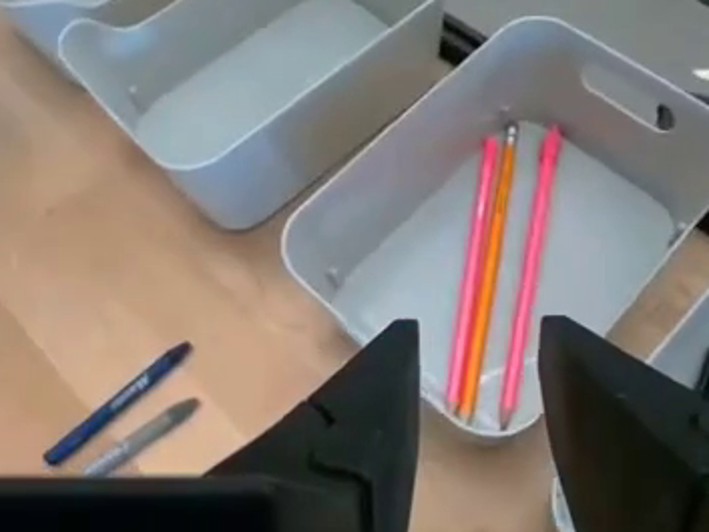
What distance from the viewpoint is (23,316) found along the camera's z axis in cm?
38.8

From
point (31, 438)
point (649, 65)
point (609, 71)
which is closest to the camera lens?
point (609, 71)

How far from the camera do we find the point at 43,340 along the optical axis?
37.9cm

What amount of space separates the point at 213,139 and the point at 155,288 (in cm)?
10.3

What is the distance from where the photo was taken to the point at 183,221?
40.1 cm

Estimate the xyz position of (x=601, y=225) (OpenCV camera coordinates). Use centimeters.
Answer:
(14.1, -2.3, 35.9)

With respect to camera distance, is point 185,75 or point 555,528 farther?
point 185,75

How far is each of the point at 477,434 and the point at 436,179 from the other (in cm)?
15.4

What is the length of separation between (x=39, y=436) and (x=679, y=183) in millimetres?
364

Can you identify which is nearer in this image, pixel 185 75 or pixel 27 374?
pixel 27 374

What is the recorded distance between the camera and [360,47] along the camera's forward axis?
43.8 cm

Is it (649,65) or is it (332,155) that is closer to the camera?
(332,155)

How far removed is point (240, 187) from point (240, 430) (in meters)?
0.13

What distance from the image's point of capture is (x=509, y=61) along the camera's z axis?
0.34m

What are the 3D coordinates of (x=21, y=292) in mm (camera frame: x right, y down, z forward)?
(-191, 14, 394)

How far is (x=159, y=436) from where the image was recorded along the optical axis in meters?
0.35

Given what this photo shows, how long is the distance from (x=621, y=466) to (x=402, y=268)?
0.29 meters

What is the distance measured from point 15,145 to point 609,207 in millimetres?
380

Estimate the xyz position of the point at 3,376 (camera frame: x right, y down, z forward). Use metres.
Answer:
(-0.190, 0.059, 0.374)

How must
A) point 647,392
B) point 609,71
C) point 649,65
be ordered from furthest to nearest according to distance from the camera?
point 649,65 > point 609,71 > point 647,392

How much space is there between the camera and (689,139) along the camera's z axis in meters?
0.31

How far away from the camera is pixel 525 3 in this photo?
1542 mm

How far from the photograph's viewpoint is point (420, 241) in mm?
370
